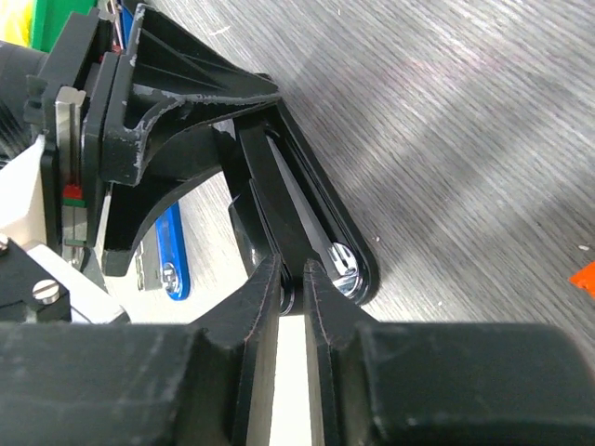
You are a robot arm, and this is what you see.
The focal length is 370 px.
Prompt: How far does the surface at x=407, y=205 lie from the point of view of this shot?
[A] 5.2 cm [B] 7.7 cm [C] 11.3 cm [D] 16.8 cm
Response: [D] 16.8 cm

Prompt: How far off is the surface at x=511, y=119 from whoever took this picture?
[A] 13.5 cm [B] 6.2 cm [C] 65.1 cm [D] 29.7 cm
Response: [A] 13.5 cm

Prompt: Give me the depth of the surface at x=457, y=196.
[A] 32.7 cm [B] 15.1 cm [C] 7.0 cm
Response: [B] 15.1 cm

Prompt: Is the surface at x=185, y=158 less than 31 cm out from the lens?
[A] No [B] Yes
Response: [B] Yes

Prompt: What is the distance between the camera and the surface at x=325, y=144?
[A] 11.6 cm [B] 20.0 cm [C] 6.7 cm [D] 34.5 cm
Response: [B] 20.0 cm

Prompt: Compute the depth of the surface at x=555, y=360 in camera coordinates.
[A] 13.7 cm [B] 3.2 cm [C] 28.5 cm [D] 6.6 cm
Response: [B] 3.2 cm

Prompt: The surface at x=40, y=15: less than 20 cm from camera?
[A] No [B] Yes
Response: [A] No

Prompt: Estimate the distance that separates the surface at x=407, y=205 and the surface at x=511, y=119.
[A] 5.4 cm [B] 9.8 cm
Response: [A] 5.4 cm

